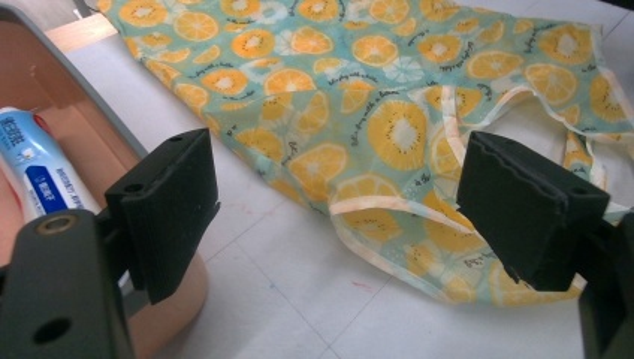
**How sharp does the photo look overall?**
The photo looks somewhat soft and grainy, though the main objects are still easy to make out.

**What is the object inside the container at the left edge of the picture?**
A blue and white tube

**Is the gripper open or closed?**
The gripper is open, with a wide gap between its two black fingers.

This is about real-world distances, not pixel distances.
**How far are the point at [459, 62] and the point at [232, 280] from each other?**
Roughly 30.1cm.

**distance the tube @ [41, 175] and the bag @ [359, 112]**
I'd say 20.7cm.

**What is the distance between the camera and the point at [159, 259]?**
It's roughly 7.5cm from the lens.

